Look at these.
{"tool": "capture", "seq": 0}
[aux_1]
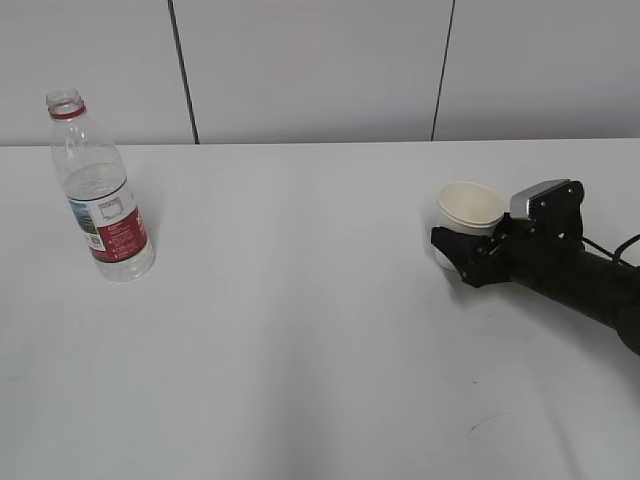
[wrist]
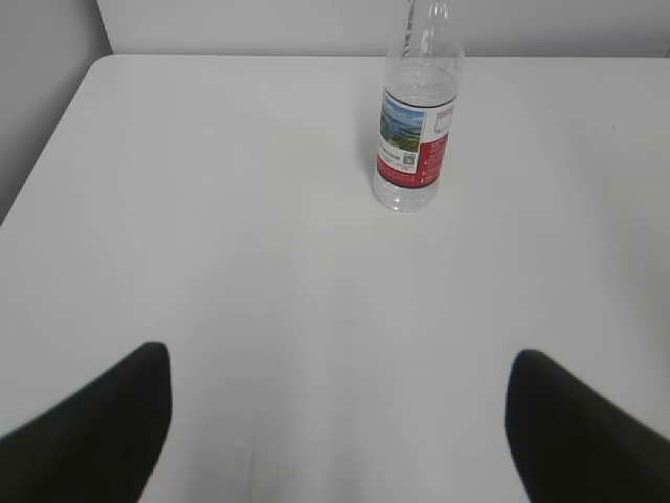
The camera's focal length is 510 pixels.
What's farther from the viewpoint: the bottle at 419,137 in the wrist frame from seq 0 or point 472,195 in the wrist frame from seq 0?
point 472,195 in the wrist frame from seq 0
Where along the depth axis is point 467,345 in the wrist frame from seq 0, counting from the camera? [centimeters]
39.7
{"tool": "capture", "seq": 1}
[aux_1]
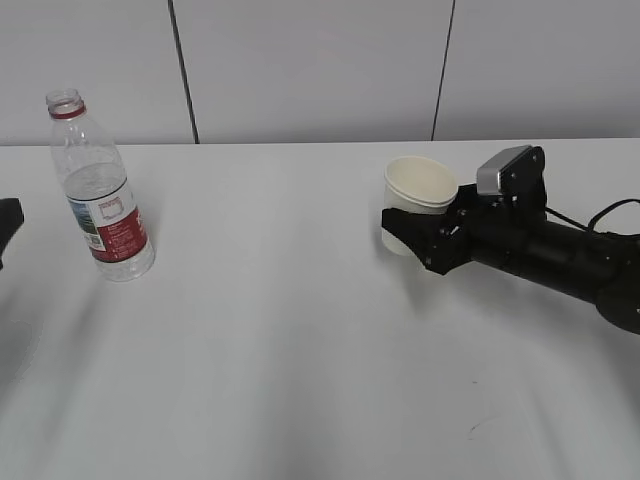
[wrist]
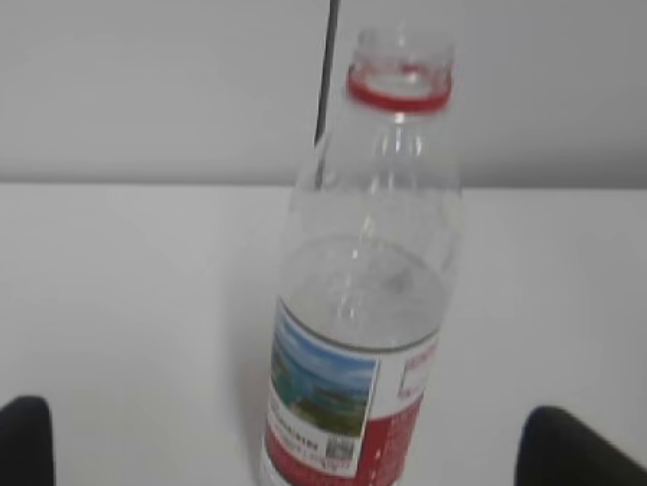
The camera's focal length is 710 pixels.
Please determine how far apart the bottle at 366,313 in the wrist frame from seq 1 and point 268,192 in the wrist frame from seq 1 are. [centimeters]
33.9
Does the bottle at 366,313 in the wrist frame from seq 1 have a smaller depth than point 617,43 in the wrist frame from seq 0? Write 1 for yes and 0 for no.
1
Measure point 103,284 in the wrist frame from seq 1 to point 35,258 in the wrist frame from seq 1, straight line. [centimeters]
5.5
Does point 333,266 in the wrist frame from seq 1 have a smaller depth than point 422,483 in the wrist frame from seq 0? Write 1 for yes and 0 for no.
1
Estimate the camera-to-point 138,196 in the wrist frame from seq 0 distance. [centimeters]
50.9
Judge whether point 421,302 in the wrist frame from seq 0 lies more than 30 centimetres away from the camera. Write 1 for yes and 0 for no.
1
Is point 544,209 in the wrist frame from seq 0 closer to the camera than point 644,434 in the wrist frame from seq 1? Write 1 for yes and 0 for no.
0
